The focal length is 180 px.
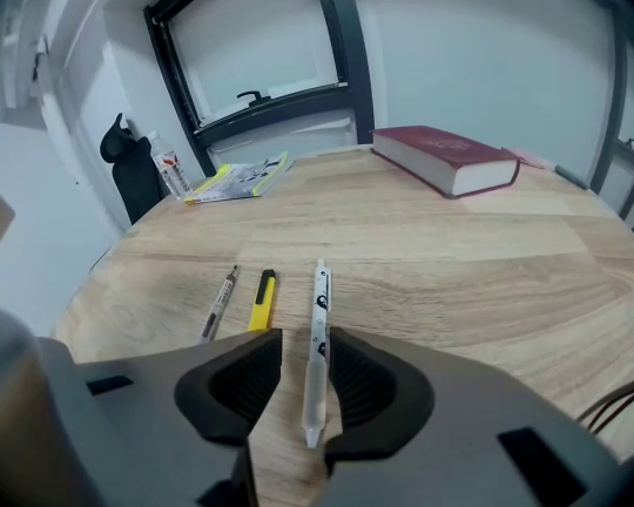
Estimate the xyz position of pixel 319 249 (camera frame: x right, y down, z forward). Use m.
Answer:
(0.003, -0.004, 0.191)

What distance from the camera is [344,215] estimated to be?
0.740ft

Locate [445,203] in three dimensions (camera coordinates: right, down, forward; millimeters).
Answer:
(172, -64, 202)

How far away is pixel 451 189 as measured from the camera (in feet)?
0.659

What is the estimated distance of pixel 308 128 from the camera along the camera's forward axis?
0.731 m

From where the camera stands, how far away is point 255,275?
181 millimetres

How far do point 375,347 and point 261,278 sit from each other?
12.0 cm

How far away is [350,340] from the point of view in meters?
0.092

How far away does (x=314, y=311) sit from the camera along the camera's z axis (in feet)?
0.452

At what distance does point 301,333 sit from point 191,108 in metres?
1.201

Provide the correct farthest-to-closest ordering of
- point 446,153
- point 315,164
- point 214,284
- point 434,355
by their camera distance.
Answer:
point 315,164
point 446,153
point 214,284
point 434,355

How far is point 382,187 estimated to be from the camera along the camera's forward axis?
26.0cm

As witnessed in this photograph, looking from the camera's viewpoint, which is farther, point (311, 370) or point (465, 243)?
point (465, 243)

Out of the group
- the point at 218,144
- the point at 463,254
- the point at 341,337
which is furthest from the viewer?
the point at 218,144

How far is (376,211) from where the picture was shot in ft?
0.715

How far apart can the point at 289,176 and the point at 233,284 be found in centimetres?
28.5

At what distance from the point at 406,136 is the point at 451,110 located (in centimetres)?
62.0

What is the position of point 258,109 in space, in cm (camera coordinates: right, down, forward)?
(-27.0, -67.8, 65.6)

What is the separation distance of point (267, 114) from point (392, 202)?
803 mm

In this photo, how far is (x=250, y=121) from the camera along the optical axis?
697 millimetres

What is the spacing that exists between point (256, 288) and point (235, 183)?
32.3cm

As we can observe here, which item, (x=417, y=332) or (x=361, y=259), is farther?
(x=361, y=259)

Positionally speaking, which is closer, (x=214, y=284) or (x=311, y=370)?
(x=311, y=370)
